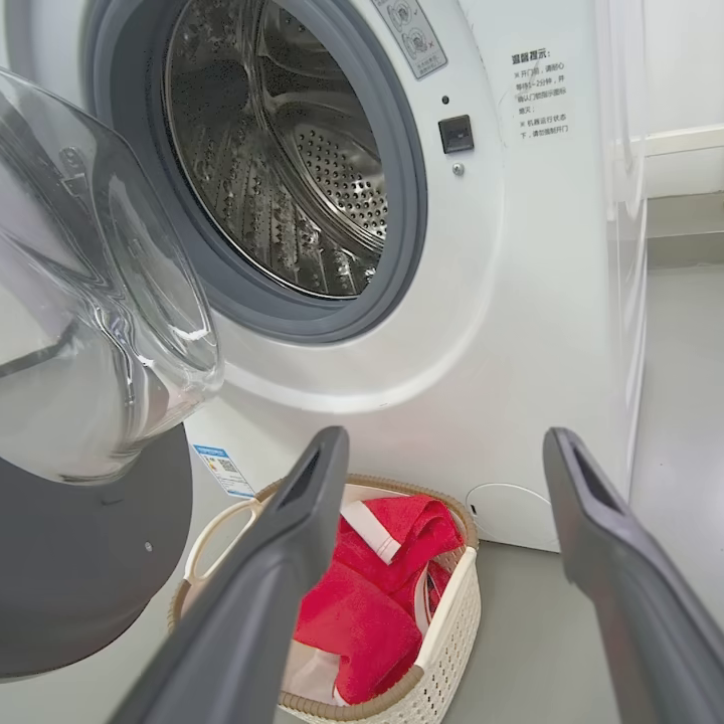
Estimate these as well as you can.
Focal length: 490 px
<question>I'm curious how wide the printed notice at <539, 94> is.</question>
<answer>0.031 metres</answer>
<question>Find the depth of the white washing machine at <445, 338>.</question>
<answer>0.430 metres</answer>
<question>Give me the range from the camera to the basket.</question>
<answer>0.386 metres</answer>
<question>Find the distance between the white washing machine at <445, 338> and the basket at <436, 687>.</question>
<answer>0.282 metres</answer>
